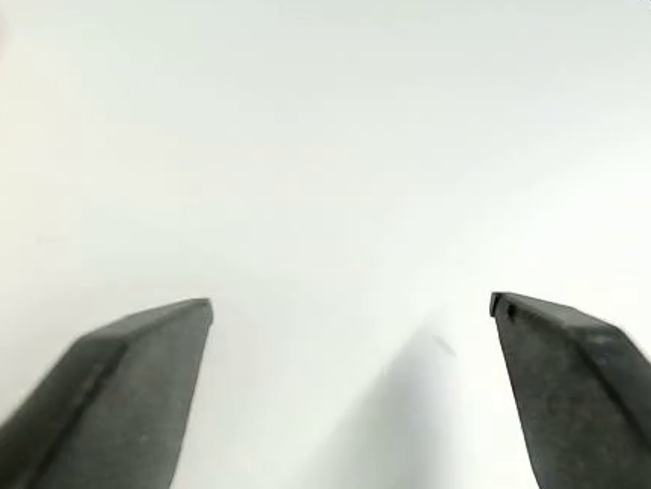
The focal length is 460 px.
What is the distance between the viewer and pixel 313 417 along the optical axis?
11.1 centimetres

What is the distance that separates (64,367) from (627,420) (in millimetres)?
76

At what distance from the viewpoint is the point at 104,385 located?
0.065 m

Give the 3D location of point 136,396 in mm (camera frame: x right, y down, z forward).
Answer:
(-29, 23, 72)

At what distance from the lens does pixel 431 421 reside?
114mm

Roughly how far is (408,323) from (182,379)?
0.212ft

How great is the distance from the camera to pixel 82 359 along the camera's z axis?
0.224 ft

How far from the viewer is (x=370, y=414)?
114mm

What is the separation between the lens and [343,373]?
11.8 centimetres

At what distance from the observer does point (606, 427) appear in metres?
0.058

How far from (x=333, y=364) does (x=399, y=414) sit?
0.069 feet

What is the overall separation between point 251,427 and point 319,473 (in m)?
0.019

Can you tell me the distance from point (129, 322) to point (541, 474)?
0.076 meters

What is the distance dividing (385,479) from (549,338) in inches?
2.20

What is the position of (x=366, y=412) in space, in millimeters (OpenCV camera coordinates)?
(10, 42, 114)

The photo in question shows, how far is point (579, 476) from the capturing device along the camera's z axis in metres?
0.065

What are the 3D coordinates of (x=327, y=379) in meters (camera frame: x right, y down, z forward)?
(0.001, 0.035, 0.117)

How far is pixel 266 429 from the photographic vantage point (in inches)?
4.27
